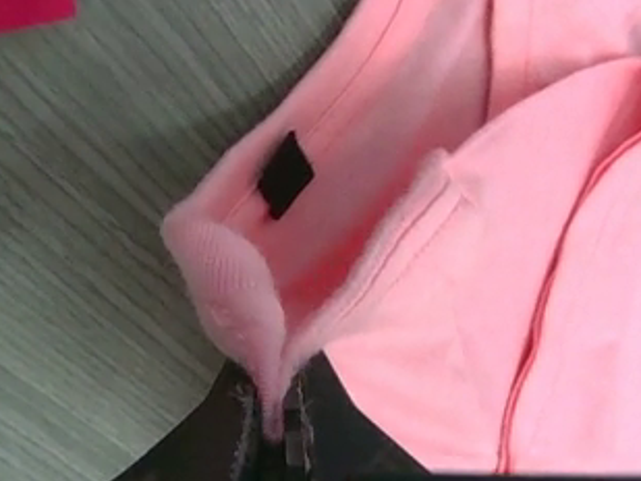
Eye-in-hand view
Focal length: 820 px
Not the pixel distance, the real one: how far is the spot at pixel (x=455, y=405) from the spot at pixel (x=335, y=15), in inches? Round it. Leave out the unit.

5

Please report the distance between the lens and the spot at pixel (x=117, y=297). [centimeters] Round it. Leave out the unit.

18

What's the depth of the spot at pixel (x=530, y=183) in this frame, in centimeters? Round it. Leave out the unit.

25

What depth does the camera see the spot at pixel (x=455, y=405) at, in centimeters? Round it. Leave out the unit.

25

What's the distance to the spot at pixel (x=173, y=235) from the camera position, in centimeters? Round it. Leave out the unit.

17

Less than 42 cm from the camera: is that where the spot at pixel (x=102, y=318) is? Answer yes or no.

Yes

